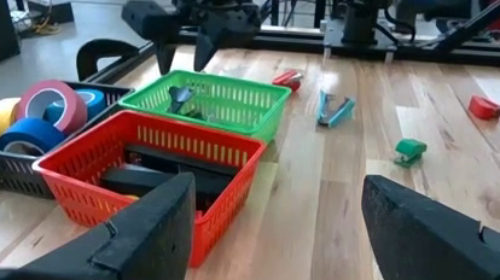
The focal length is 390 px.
The forward distance from the fingertips along the approach axis to the green basket at <244, 104> is 344 mm.
I need to move sideways to line up with the green basket at <244, 104>, and the move is 13 mm left.
To be in line with the red basket at <71, 165>, the fingertips should slide 159 mm left.
The along-axis distance from the fingertips to the red basket at <71, 165> works out to 205 mm.
